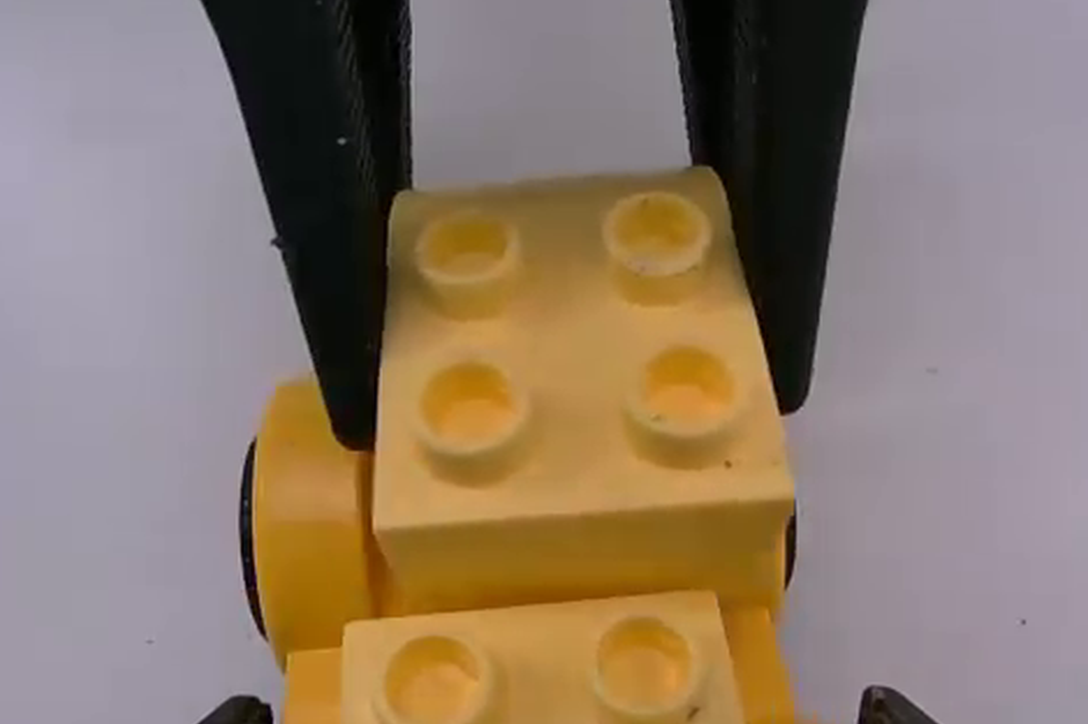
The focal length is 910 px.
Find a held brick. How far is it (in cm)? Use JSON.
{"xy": [582, 382], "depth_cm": 7.9}
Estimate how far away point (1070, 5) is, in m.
0.21
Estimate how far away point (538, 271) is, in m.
0.09
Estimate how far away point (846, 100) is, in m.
0.07
